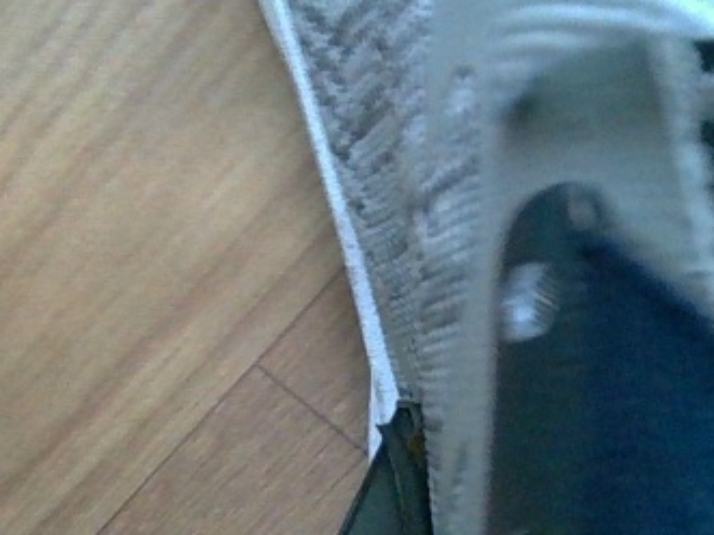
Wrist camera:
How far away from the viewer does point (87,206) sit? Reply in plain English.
Point (87,206) appears at a camera distance of 15.4 centimeters.
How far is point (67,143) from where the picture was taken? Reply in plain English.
In this image, the depth of point (67,143) is roughly 15.1 centimeters.
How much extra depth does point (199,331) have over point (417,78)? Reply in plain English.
Compared with point (417,78), point (199,331) is farther from the lens by 8.1 centimeters.
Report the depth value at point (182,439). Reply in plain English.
From the lens, point (182,439) is about 16.7 centimeters away.
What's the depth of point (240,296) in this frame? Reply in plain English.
The estimated depth of point (240,296) from the camera is 16.0 centimeters.
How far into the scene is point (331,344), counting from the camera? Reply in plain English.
Along the camera's viewing axis, point (331,344) is 16.2 centimeters out.
